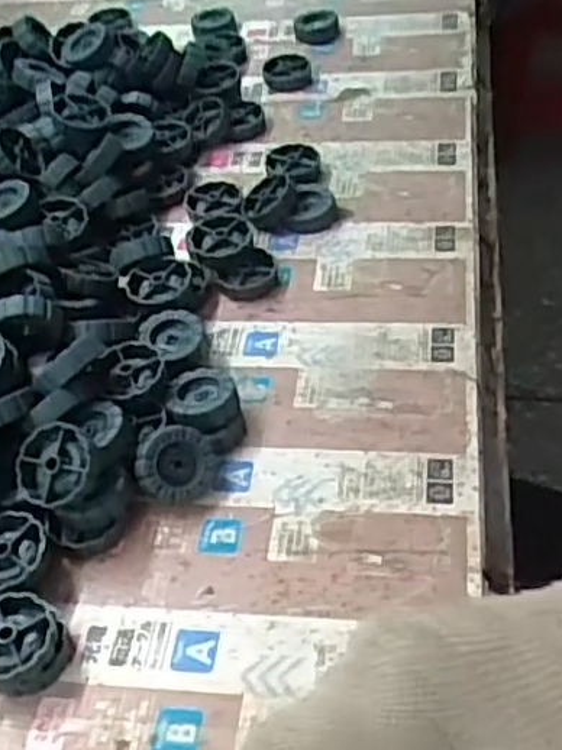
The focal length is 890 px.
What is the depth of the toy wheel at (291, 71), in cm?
66.9
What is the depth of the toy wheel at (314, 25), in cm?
69.5
